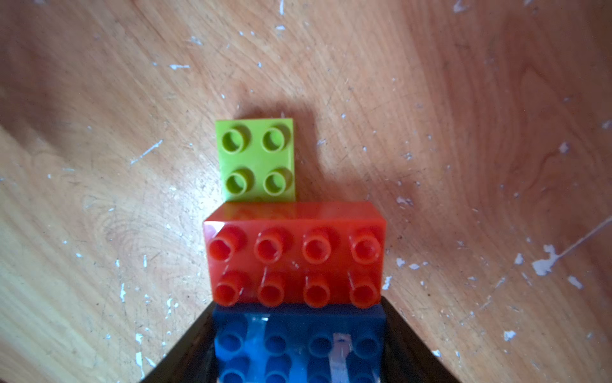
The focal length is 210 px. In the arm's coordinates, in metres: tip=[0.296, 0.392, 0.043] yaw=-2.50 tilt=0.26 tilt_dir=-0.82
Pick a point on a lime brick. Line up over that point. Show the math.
Lime brick: at (253, 142)
Going straight down, the gripper lands at: (301, 309)
Error right in the picture ~ -0.020 m
Error up in the picture ~ 0.067 m
Picture right, in the arm's axes = (cos(yaw), sin(yaw)) = (cos(-2.50), sin(-2.50)) = (-0.801, -0.598)
Picture up, in the arm's axes = (-sin(yaw), cos(yaw)) = (0.598, -0.801)
Move = error right * picture right + error up * picture up = -0.020 * (-0.801, -0.598) + 0.067 * (0.598, -0.801) = (0.056, -0.042) m
Goal = tip + move = (0.296, 0.392) + (0.056, -0.042) = (0.352, 0.350) m
Length of the move = sqrt(0.056**2 + (-0.042)**2) = 0.070 m
Already lined up (within 0.02 m)? 0.070 >= 0.02, so no
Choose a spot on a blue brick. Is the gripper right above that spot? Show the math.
Blue brick: at (262, 358)
Going straight down, the gripper lands at: (301, 309)
Error right in the picture ~ -0.012 m
Error up in the picture ~ 0.002 m
Picture right, in the arm's axes = (cos(yaw), sin(yaw)) = (cos(-2.50), sin(-2.50)) = (-0.801, -0.598)
Picture up, in the arm's axes = (-sin(yaw), cos(yaw)) = (0.598, -0.801)
Move = error right * picture right + error up * picture up = -0.012 * (-0.801, -0.598) + 0.002 * (0.598, -0.801) = (0.011, 0.006) m
Goal = tip + move = (0.296, 0.392) + (0.011, 0.006) = (0.307, 0.398) m
Length of the move = sqrt(0.011**2 + 0.006**2) = 0.013 m
Lined up (within 0.02 m)? 0.013 < 0.02, so yes
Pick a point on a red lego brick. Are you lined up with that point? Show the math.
Red lego brick: at (287, 251)
Going straight down, the gripper lands at: (301, 309)
Error right in the picture ~ -0.004 m
Error up in the picture ~ 0.033 m
Picture right, in the arm's axes = (cos(yaw), sin(yaw)) = (cos(-2.50), sin(-2.50)) = (-0.801, -0.598)
Picture up, in the arm's axes = (-sin(yaw), cos(yaw)) = (0.598, -0.801)
Move = error right * picture right + error up * picture up = -0.004 * (-0.801, -0.598) + 0.033 * (0.598, -0.801) = (0.023, -0.024) m
Goal = tip + move = (0.296, 0.392) + (0.023, -0.024) = (0.319, 0.368) m
Length of the move = sqrt(0.023**2 + (-0.024)**2) = 0.033 m
Lined up (within 0.02 m)? 0.033 >= 0.02, so no
